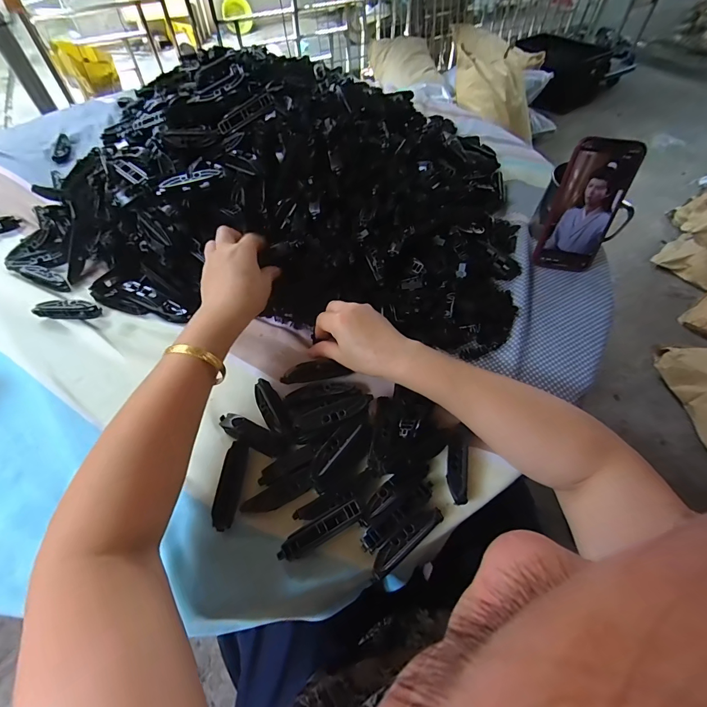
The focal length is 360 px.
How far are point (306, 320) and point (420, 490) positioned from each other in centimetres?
24.1

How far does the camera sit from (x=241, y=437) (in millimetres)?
350

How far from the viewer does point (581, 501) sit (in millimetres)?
311

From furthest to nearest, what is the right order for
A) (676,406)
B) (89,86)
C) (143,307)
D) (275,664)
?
(89,86) → (676,406) → (143,307) → (275,664)

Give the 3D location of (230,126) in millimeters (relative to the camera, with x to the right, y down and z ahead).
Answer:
(-157, -289, 454)

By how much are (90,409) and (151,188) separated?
0.267 metres

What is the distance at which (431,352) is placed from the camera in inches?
13.79

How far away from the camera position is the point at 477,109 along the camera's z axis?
2.020 m

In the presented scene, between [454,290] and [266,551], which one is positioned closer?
[266,551]

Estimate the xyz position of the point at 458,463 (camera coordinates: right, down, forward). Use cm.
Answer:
(10.1, 10.6, 34.1)

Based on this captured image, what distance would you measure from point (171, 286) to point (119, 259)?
0.297 feet

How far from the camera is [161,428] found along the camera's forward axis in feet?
0.874

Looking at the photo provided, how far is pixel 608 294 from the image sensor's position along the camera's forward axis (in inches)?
18.77

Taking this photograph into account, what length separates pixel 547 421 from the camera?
0.330 meters

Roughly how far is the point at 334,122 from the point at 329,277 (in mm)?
206

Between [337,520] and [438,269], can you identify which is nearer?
[337,520]

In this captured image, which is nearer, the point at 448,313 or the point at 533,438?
the point at 533,438

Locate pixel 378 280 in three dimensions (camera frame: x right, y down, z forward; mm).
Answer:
(31, -91, 445)

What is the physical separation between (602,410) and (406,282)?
128.1 centimetres

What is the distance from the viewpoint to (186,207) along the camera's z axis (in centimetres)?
44.1

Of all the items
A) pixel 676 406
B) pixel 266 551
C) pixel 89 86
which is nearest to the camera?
pixel 266 551

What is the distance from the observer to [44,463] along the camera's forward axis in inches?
13.78

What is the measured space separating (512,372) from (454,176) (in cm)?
30.8
